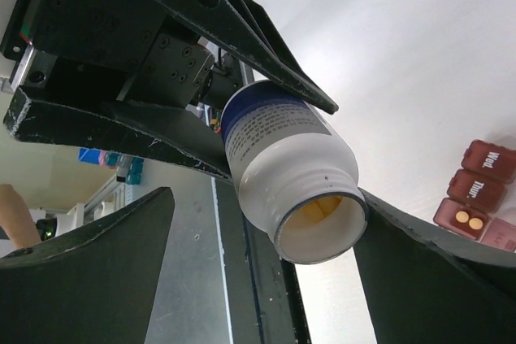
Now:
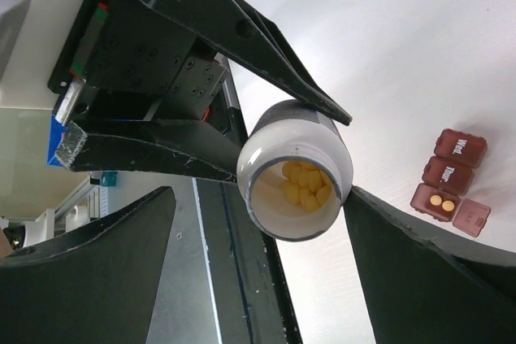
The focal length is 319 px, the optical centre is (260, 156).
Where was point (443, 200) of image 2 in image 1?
[470, 217]
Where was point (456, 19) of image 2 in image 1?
[492, 21]
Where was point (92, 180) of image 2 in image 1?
[118, 177]
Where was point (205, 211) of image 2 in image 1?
[222, 214]
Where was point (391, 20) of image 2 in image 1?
[419, 22]
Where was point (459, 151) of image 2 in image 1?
[490, 165]
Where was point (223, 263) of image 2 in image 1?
[238, 267]
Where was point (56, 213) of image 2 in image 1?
[85, 207]
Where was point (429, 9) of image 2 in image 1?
[462, 9]
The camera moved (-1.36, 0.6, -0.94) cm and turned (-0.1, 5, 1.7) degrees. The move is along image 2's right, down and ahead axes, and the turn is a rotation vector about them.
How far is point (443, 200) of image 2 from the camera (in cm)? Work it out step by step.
In image 1: (470, 217)
Lens distortion: small
Without the rotation = (470, 217) rotated by (0.1, -5, -1.7) degrees = (434, 208)
Parallax in x = 434 - 443 = -9 px, too small to triangulate
Depth: about 29.9 cm
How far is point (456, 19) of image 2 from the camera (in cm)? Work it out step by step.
In image 1: (492, 21)
Lens distortion: small
Without the rotation = (492, 21) rotated by (0.1, -5, -1.7) degrees = (448, 22)
Parallax in x = 448 - 456 = -8 px, too small to triangulate
Depth: about 34.2 cm
